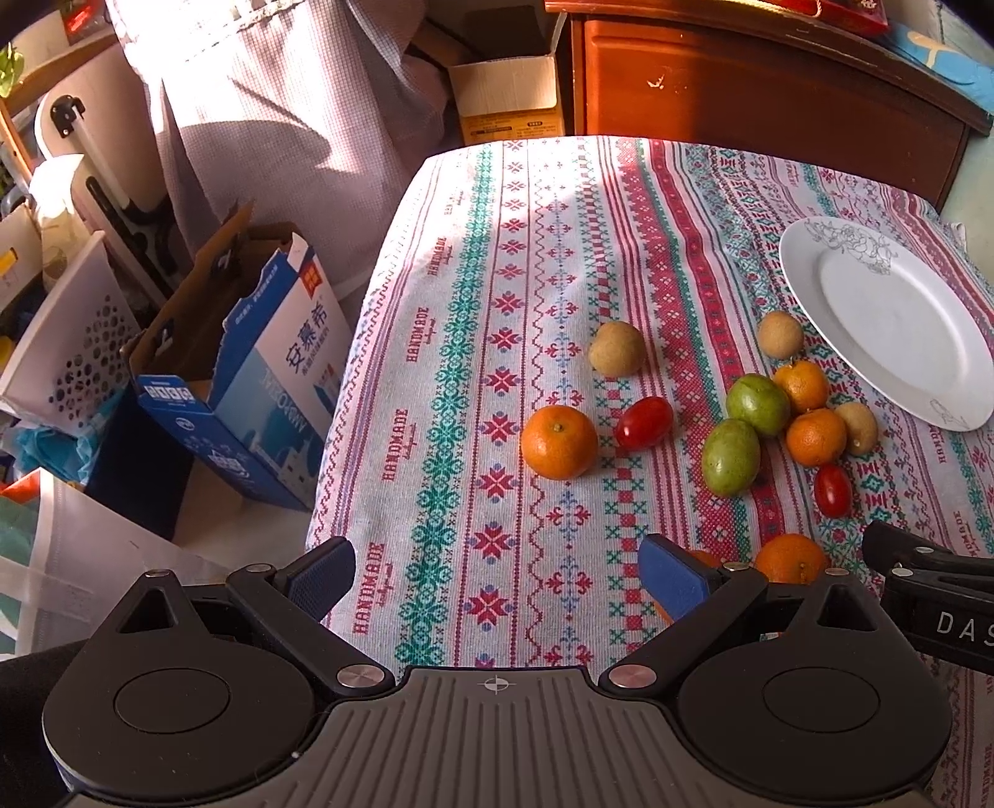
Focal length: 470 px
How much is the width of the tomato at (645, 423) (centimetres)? It measures about 2.1 centimetres.
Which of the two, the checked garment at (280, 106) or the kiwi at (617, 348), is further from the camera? The checked garment lies farther out.
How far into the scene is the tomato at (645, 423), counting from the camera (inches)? I'd say 7.9 inches.
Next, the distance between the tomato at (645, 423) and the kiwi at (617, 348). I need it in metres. It's about 0.041 metres.
